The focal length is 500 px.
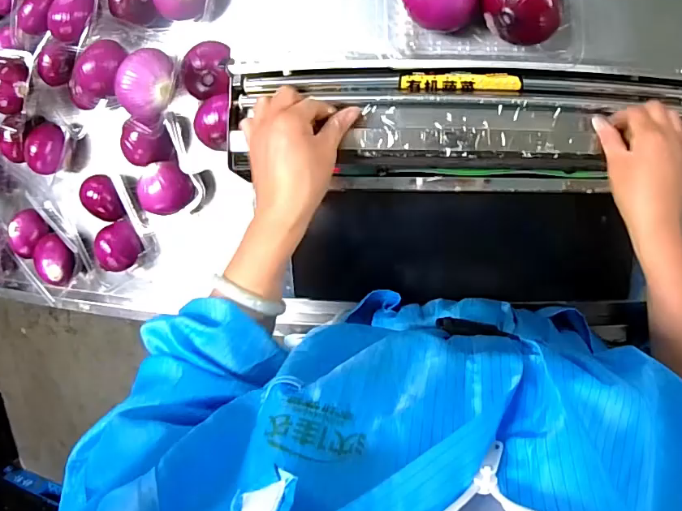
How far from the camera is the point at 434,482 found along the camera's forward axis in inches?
7.74

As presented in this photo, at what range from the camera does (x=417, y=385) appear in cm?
27.8

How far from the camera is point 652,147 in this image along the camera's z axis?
0.36 metres

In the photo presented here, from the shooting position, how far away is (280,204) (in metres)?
0.41

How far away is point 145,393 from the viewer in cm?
36.2

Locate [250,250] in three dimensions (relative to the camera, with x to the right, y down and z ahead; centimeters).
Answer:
(-7.6, -0.3, 41.9)

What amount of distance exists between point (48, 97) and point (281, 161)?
1.915 ft

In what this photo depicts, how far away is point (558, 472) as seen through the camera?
0.20 metres

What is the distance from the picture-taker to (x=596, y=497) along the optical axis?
19.3cm

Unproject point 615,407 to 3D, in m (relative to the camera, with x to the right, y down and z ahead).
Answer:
(0.139, 0.083, 0.222)

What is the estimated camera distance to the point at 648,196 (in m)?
0.36

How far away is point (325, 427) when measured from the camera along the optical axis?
25.3cm

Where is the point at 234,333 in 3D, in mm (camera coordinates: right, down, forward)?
(-86, 64, 394)
